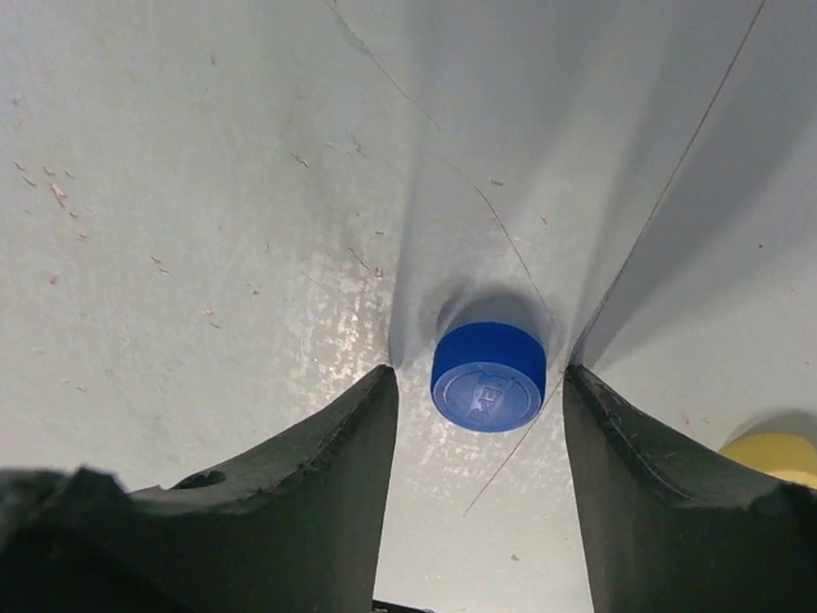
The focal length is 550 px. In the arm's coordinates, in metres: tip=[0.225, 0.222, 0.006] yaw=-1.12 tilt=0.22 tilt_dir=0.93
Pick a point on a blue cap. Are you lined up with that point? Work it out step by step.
Blue cap: at (489, 376)
Spot straight below the gripper: (477, 373)
Error right in the image ≈ 0.004 m
Error up in the image ≈ 0.010 m
Image right, in the arm's axes = (cos(yaw), sin(yaw)) = (cos(-1.12), sin(-1.12)) = (0.436, -0.900)
Image up, in the arm's axes = (-sin(yaw), cos(yaw)) = (0.900, 0.436)
Move = error right · image right + error up · image up = 0.004 · (0.436, -0.900) + 0.010 · (0.900, 0.436) = (0.011, 0.001) m
Target = tip + move = (0.225, 0.222) + (0.011, 0.001) = (0.236, 0.223) m
Distance to move = √(0.011² + 0.001²) = 0.011 m
Lined up (within 0.02 m)? 0.011 < 0.02, so yes
